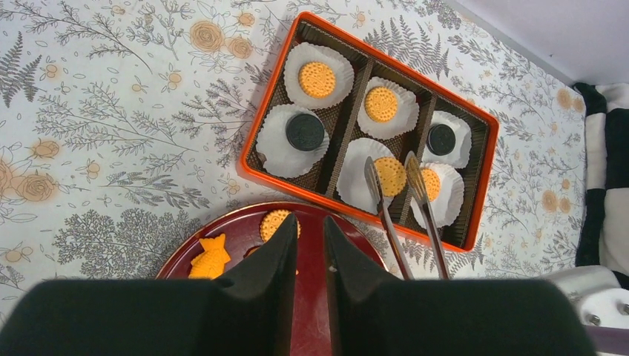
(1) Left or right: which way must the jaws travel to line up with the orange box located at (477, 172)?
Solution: Right
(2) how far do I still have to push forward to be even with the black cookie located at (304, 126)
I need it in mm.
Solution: 218 millimeters
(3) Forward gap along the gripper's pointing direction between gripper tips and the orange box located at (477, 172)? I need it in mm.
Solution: 218 millimeters
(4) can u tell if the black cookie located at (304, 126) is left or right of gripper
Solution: Left
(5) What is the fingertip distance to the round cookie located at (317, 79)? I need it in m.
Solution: 0.30 meters
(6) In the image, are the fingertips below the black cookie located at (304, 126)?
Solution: Yes
